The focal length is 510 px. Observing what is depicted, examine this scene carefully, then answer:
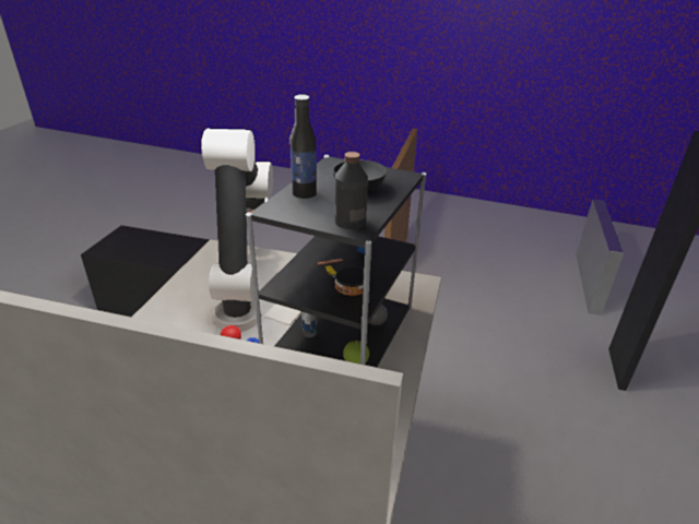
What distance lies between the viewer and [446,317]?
9.476 feet

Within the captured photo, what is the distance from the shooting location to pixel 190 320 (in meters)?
1.536

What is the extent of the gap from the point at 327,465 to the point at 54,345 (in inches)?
15.36

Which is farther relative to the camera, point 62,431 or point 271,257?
point 271,257

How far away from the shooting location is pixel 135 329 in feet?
2.003

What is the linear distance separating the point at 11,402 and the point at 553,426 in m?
2.111

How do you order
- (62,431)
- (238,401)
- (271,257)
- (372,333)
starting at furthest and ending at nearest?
(271,257) > (372,333) > (62,431) > (238,401)

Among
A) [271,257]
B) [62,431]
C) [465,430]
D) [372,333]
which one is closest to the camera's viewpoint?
[62,431]

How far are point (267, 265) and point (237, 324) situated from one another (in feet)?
1.205

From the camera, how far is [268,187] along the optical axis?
1488 millimetres

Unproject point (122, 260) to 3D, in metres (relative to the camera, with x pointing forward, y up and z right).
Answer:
(2.578, 0.008, -1.151)

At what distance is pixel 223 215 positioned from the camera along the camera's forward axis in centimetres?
138.5

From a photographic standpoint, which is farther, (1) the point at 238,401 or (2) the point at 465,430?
(2) the point at 465,430

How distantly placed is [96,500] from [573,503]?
1.755 m

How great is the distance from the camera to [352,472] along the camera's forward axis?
25.22 inches

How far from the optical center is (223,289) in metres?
1.430

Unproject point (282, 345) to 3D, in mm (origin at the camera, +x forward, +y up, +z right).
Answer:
(1427, -235, -189)

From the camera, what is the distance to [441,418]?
7.458 ft

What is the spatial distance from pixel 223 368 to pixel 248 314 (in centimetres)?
92.0

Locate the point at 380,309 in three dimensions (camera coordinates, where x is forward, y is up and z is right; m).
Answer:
(1.475, -0.138, 0.090)

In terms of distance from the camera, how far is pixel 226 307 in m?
1.484

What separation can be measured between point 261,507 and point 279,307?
88.0 centimetres
